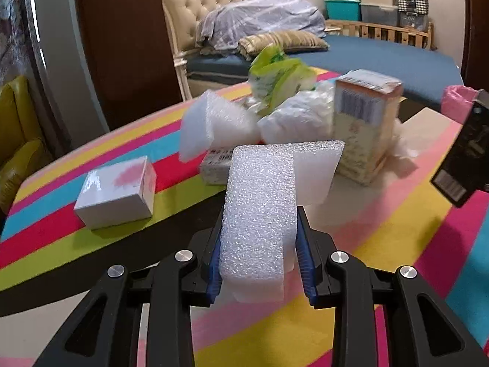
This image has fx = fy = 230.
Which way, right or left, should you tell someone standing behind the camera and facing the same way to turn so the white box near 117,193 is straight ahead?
Left

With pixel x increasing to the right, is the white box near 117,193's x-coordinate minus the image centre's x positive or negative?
Negative

